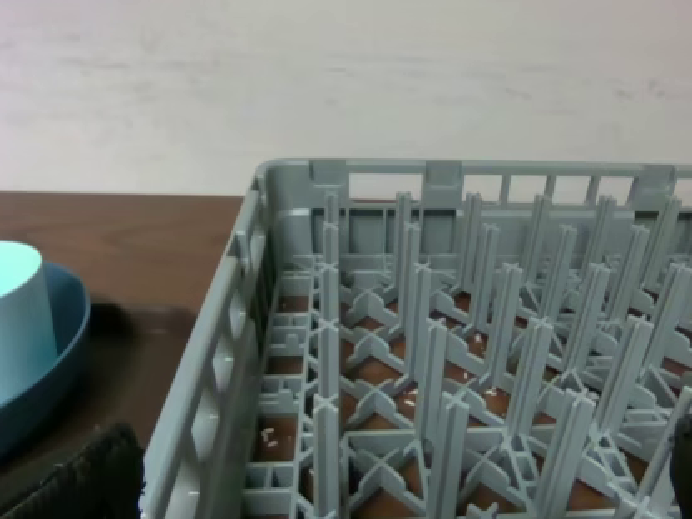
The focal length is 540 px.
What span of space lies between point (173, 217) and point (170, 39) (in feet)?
0.573

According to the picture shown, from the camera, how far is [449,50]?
0.535 metres

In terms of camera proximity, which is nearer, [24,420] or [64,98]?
[24,420]

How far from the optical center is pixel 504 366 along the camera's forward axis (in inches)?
13.38

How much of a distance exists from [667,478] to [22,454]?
343mm

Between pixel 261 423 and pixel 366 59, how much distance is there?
0.379m

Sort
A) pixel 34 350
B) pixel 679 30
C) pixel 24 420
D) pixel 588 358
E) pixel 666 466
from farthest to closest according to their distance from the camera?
1. pixel 679 30
2. pixel 588 358
3. pixel 34 350
4. pixel 24 420
5. pixel 666 466

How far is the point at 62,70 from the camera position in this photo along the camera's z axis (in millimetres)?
564

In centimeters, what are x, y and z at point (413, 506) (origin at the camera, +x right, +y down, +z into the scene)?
(3.4, 12.3, 26.3)

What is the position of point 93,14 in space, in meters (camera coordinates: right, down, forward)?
(-0.238, -0.233, 0.537)

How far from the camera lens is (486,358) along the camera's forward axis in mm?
345

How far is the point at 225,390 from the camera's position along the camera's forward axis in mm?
262

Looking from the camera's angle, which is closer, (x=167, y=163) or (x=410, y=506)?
(x=410, y=506)

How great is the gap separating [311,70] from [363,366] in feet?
1.066

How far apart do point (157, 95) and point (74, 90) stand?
8.3 centimetres

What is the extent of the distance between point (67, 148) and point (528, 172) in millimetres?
480

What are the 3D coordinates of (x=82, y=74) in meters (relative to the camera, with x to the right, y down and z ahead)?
(-0.262, -0.186, 0.565)

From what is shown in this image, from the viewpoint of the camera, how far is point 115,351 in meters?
0.387

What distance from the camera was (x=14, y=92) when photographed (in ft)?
1.894

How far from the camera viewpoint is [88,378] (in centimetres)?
36.6

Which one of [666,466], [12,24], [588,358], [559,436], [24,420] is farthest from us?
[12,24]

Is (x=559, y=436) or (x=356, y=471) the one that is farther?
(x=356, y=471)

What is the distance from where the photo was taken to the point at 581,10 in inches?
20.03
